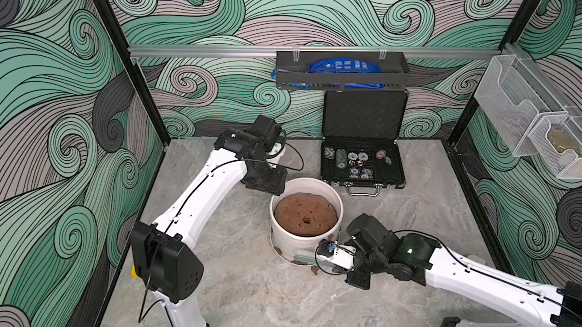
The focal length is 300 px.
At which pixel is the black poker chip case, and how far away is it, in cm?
(362, 129), 116.5 cm
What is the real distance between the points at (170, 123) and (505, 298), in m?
1.18
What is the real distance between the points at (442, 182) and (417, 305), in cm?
46.5
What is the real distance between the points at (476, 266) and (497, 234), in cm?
64.8
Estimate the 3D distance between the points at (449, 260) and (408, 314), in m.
0.38
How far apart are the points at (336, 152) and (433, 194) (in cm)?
37.5
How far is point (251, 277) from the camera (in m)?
0.88
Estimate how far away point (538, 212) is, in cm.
84.9
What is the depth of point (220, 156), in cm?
55.1
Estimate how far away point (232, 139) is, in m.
0.57
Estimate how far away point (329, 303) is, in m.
0.83
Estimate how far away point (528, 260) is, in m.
0.88
